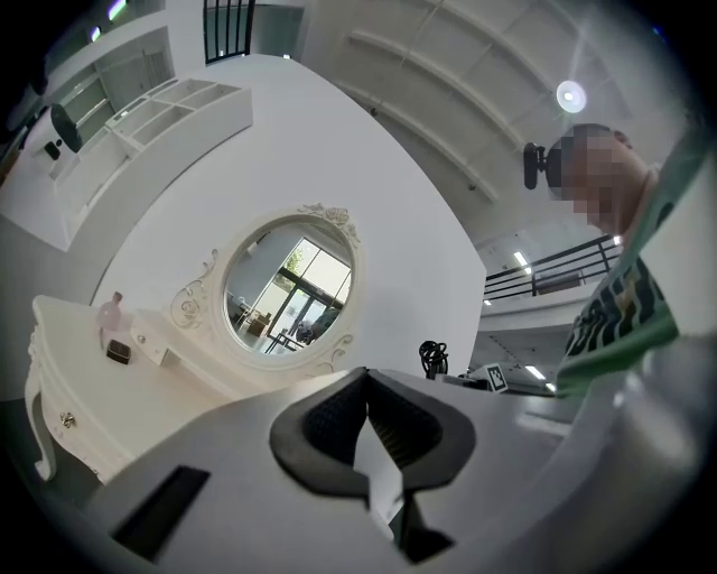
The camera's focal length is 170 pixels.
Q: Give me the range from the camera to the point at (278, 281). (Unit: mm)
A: 623 mm
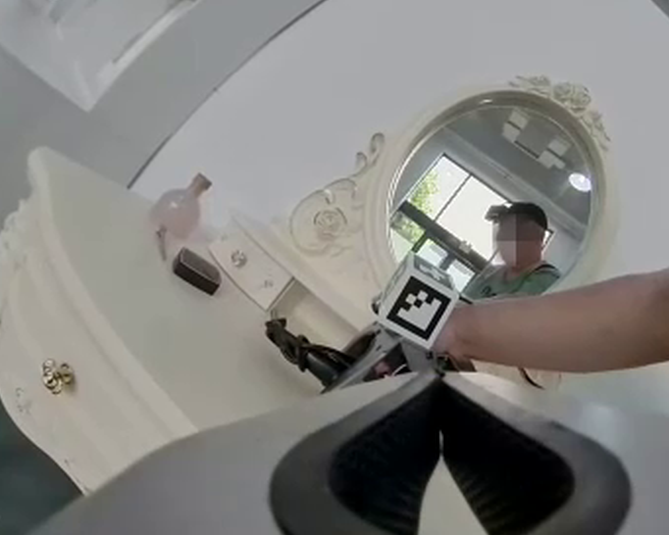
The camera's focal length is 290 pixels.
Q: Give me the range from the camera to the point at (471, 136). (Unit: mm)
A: 615 mm
